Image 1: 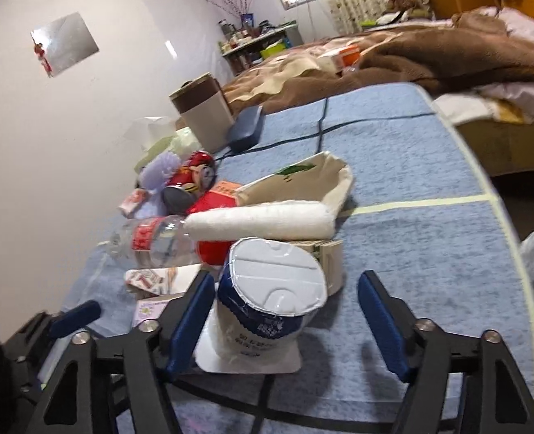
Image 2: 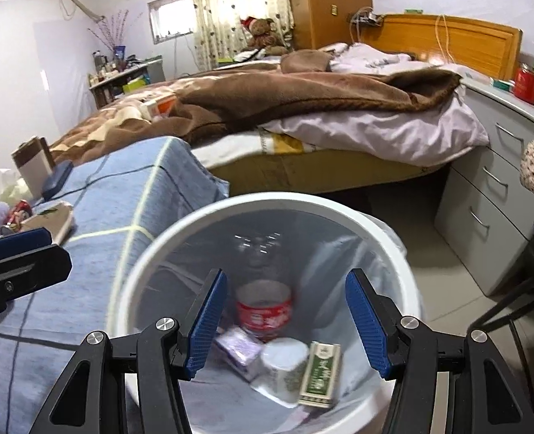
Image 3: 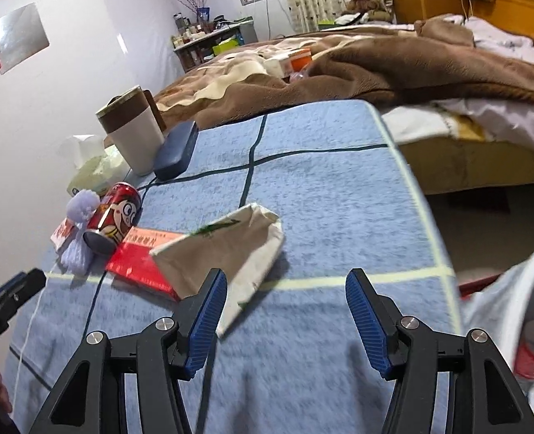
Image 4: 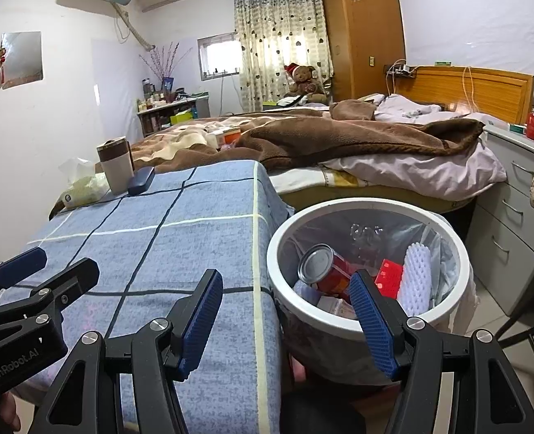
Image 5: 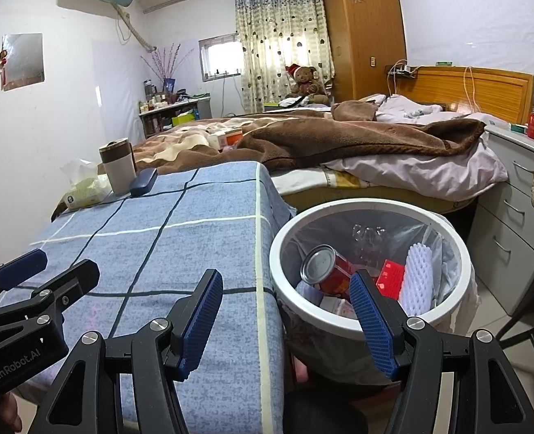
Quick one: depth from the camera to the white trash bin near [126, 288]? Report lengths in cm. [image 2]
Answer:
The depth of the white trash bin near [126, 288] is 19.1cm.
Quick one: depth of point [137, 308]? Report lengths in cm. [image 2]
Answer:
The photo places point [137, 308] at a depth of 18.6cm.
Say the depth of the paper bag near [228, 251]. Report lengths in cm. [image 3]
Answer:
Along the camera's viewing axis, the paper bag near [228, 251] is 17.3cm out.
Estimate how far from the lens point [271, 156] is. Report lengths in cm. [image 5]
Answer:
Looking through the camera, point [271, 156] is about 81.9cm away.
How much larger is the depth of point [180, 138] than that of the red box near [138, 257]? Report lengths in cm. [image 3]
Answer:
Along the optical axis, point [180, 138] is offset behind the red box near [138, 257] by 15.8cm.
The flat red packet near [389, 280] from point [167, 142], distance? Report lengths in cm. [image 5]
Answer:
distance from the flat red packet near [389, 280] to point [167, 142] is roughly 121.2cm
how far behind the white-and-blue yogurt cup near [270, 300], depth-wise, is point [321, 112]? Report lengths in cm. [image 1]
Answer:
Seen from the camera, point [321, 112] lies further off than the white-and-blue yogurt cup near [270, 300] by about 27.2cm.
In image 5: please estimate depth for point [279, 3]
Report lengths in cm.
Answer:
From the lens, point [279, 3] is about 199.1cm away.
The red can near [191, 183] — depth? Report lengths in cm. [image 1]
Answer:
The estimated depth of the red can near [191, 183] from the camera is 29.9cm.
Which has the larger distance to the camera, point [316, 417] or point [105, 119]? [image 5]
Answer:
Given point [316, 417] and point [105, 119], the farther one from the lens is point [105, 119].
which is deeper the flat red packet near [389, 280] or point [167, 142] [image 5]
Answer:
Of the two, the flat red packet near [389, 280] and point [167, 142], the farther is point [167, 142].
